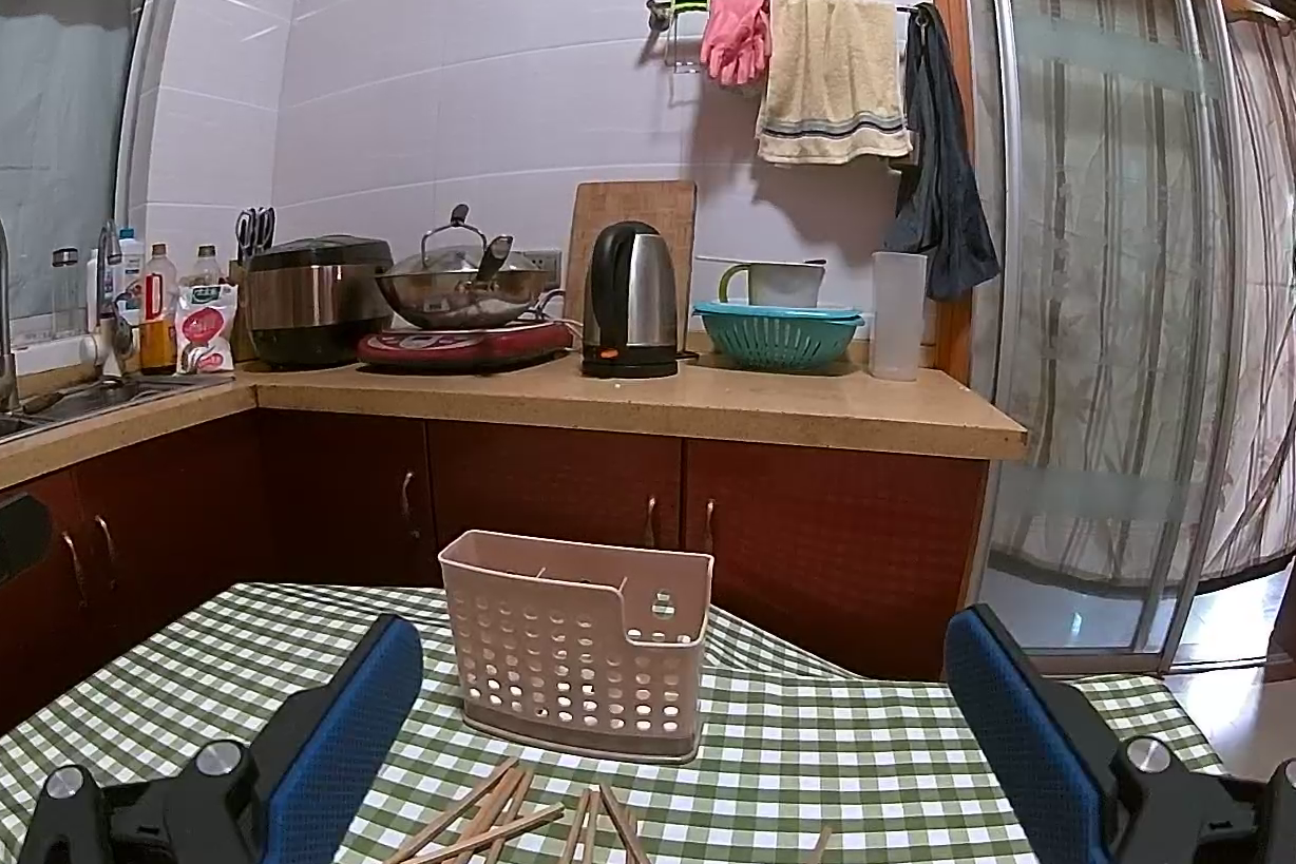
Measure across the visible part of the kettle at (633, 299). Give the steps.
Actual size ≈ 13.5 cm
Edge pixels: (584, 299), (674, 299)
Size in the image = 674 - 584 = 90 px
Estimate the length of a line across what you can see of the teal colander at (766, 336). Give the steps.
Actual size ≈ 23.1 cm
Edge pixels: (708, 334), (849, 341)
Size in the image = √((849 - 708)² + (341 - 334)²) = 141 px
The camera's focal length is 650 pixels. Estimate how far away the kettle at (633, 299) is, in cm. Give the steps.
Distance = focal length · actual size / size in the image = 650 · 13.5 / 90 = 97.5 cm
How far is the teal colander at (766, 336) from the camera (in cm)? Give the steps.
Distance = focal length · actual size / size in the image = 650 · 23.1 / 141 = 106.5 cm
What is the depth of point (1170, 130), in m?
1.176
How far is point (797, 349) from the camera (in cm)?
101.5
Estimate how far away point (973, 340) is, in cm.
129.5
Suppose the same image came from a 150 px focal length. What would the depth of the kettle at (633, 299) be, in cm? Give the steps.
Distance = focal length · actual size / size in the image = 150 · 13.5 / 90 = 22.5 cm
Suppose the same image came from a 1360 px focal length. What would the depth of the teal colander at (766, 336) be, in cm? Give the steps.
Distance = focal length · actual size / size in the image = 1360 · 23.1 / 141 = 222.8 cm
